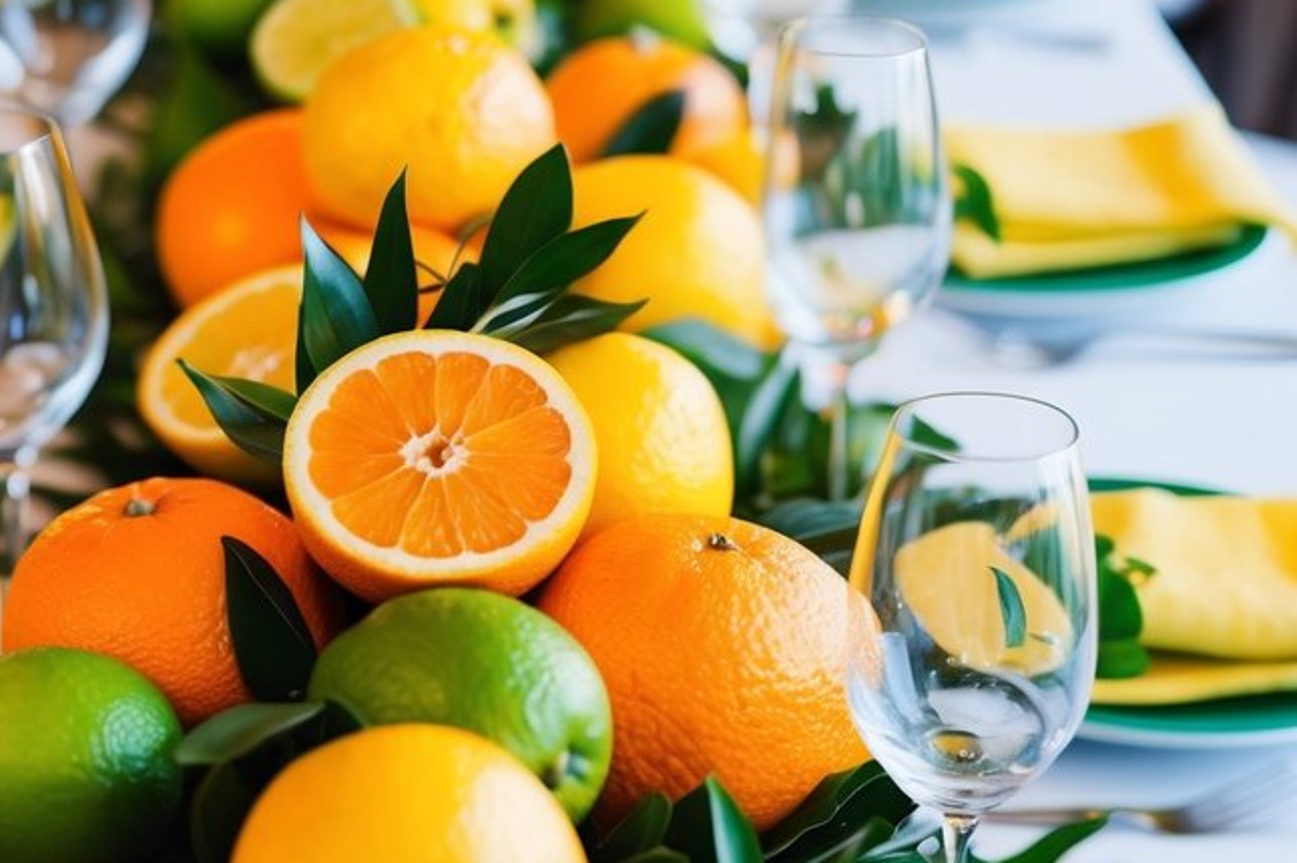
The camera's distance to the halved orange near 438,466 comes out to 42.6 inches.
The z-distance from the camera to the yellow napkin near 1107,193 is 64.0 inches.
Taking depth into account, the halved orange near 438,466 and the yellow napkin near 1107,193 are 23.9 inches apart.
